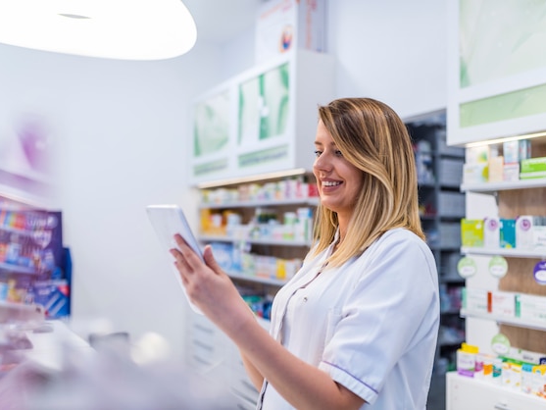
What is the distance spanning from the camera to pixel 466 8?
3.07 metres

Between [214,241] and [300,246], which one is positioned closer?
[300,246]

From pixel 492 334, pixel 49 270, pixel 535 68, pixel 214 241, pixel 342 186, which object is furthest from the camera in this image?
pixel 214 241

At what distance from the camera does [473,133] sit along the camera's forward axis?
301 cm

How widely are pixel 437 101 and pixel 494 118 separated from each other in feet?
3.40

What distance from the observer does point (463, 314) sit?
309 cm

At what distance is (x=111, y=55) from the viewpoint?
107cm

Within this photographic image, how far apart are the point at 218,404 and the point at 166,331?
5607 millimetres

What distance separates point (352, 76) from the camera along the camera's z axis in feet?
15.6

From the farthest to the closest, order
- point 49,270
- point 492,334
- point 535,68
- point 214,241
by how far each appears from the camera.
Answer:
point 214,241
point 49,270
point 492,334
point 535,68

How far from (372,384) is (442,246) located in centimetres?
460

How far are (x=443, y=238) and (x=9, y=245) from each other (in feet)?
13.6

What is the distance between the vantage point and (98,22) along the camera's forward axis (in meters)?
1.00

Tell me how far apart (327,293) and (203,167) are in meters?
5.06

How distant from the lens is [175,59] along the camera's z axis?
649 cm

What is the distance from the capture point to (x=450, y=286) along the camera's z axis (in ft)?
19.3

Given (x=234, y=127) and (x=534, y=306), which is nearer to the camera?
(x=534, y=306)

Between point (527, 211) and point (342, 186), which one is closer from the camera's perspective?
point (342, 186)

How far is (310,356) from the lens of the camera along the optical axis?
1253mm

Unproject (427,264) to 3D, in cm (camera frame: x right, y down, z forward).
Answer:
(33, 13, 119)

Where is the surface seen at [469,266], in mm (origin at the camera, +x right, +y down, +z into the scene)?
(1086, 340, 3110)

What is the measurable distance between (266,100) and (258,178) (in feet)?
2.50

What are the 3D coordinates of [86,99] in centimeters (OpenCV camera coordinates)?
(-199, -113, 598)
